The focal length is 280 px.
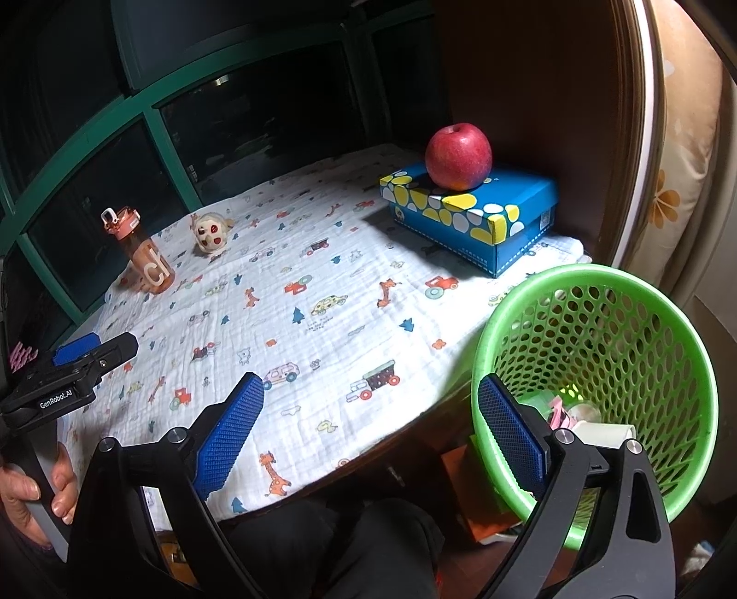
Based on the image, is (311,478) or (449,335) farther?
(449,335)

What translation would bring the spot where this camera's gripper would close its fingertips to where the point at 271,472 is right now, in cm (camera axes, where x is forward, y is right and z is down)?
(9.0, -9.4, 12.8)

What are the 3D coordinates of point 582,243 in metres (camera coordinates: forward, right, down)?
(0.319, 0.303, -0.078)

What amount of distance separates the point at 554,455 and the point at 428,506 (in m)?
0.47

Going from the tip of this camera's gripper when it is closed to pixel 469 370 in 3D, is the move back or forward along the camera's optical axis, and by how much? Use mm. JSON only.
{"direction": "forward", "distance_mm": 123}

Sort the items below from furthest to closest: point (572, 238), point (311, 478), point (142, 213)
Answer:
1. point (142, 213)
2. point (572, 238)
3. point (311, 478)

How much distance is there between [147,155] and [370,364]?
2.639ft

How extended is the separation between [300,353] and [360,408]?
0.11 m

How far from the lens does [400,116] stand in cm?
74.4

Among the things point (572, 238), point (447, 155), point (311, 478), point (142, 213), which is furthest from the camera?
point (142, 213)

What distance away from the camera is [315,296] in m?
0.39

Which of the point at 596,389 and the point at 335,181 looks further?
the point at 335,181

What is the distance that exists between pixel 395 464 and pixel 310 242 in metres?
0.40

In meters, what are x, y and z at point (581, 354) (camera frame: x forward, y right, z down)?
(0.298, 0.281, 0.076)

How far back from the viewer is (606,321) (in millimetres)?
249

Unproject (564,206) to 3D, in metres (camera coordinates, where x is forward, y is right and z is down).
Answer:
(0.321, 0.275, -0.130)

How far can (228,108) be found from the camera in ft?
1.90

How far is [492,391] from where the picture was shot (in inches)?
3.79

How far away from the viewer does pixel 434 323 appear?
30.2 cm

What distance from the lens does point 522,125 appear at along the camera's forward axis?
0.31m

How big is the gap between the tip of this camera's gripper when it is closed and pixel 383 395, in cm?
14.1

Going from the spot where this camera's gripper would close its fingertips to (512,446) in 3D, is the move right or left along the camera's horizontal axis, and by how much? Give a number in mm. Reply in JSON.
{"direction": "right", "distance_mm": 45}

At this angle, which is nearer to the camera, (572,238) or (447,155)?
(447,155)

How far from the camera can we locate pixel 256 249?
53.3 cm

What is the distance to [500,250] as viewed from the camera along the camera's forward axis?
299 millimetres

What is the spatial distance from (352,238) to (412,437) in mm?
329

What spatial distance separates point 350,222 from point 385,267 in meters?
0.16
